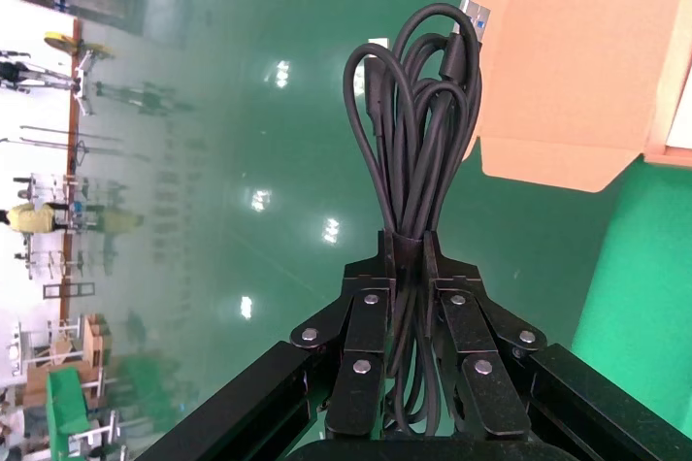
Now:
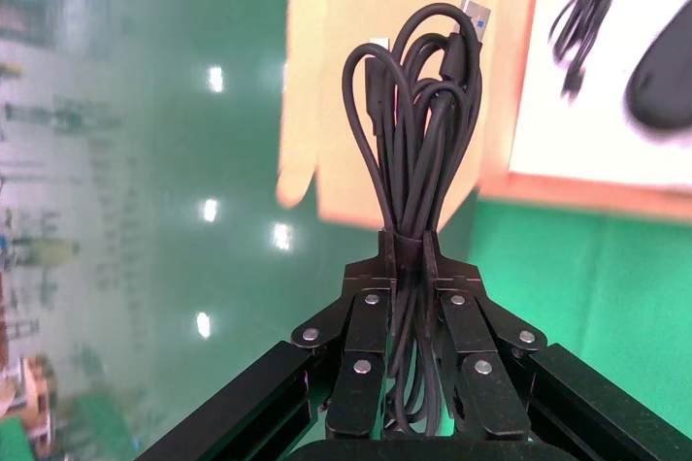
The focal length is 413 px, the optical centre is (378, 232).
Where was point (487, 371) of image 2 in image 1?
on the gripper
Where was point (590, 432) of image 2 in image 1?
on the gripper
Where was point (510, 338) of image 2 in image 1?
on the gripper
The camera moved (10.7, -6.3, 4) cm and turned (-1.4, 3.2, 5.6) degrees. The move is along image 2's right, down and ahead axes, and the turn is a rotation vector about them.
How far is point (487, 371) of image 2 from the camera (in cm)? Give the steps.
Same point in image 1: it moves with the camera, so can't triangulate
Depth by eye: about 9.1 cm
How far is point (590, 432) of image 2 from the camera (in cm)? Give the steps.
Same point in image 1: it moves with the camera, so can't triangulate
Depth by eye: about 8.7 cm
